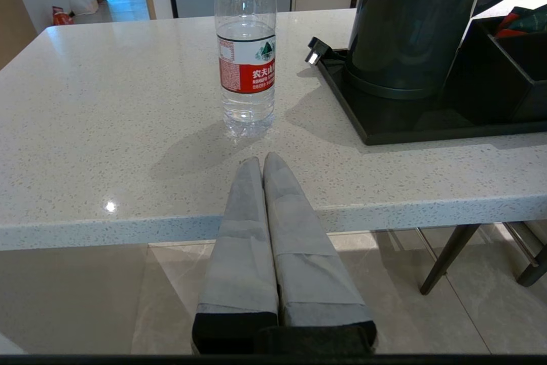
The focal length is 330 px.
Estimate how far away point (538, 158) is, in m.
0.36
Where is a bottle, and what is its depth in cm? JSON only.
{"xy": [245, 16], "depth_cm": 31.9}
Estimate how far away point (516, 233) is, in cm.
132.7
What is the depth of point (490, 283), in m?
1.21
